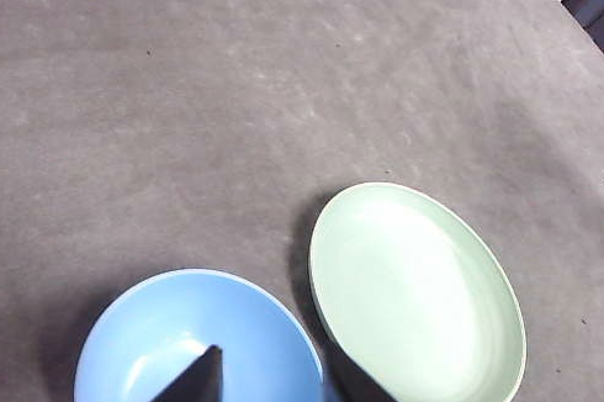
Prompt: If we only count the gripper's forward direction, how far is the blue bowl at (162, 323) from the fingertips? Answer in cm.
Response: 18.4 centimeters more.

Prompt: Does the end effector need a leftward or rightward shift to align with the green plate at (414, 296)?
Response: right

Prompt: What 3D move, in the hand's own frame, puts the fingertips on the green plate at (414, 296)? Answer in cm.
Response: The gripper should go 11.2 centimeters right, 14.0 centimeters down and 29.8 centimeters forward.

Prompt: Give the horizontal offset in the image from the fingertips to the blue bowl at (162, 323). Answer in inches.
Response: From here, 2.6 inches left.

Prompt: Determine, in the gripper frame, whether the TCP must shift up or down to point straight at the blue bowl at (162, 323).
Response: To aim directly at the blue bowl at (162, 323), the end effector must shift, in its own frame, down.

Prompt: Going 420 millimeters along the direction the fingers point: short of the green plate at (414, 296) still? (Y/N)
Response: N

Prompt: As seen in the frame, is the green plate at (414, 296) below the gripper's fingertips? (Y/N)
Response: N.

